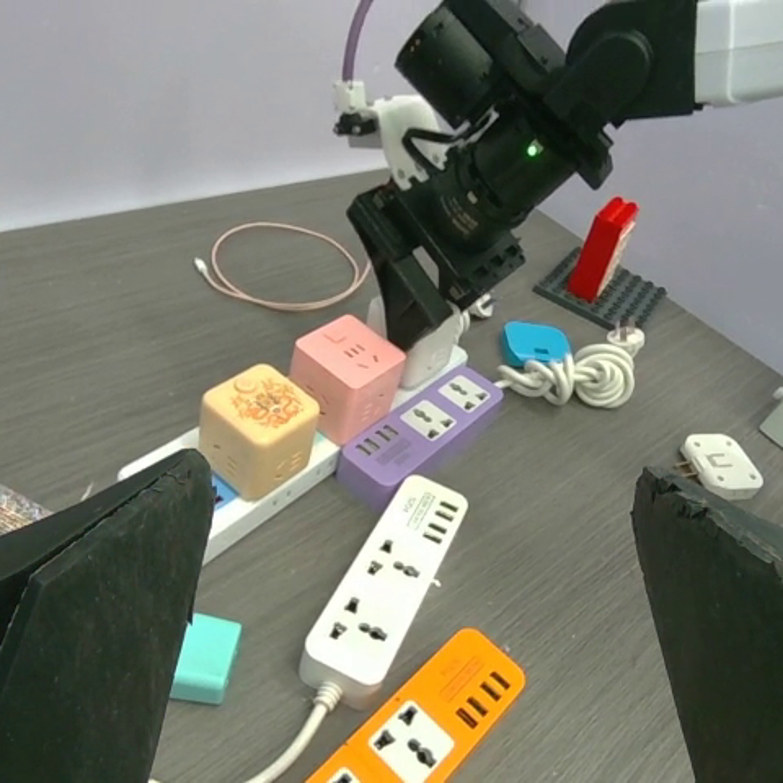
I'm curious how wide the white power strip at 358,635 is.

0.048 m.

The pink cube socket and the white power strip at 358,635: which is further from the camera?

The pink cube socket.

